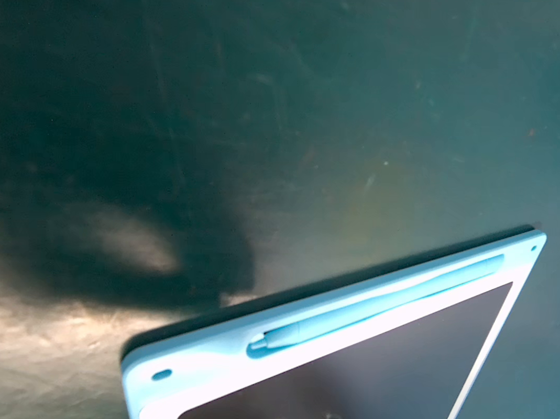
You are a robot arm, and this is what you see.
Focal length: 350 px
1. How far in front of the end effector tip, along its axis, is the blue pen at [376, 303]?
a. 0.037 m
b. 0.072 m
a
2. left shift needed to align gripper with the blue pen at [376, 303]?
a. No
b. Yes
a
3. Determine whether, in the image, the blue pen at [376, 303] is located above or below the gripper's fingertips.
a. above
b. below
a
